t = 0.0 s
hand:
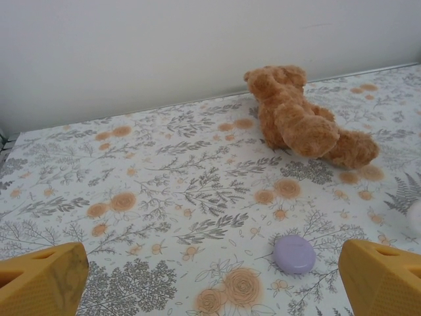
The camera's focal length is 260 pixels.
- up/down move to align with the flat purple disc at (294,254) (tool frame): Down by 16.6 cm.
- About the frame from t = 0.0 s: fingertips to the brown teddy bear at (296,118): 34.0 cm.
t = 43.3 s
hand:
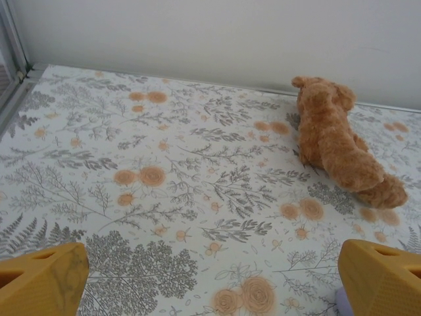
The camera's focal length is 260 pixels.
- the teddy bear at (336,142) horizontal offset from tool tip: Right by 19.8 cm.
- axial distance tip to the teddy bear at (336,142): 31.3 cm.
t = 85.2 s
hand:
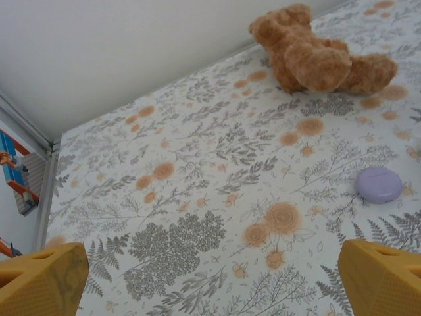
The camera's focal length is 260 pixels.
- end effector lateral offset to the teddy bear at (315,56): Right by 15.4 cm.
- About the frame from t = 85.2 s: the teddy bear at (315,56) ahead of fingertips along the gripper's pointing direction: 33.8 cm.
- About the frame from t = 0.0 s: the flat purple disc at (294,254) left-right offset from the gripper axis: Right by 10.1 cm.
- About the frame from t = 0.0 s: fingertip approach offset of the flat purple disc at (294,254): 16.2 cm.
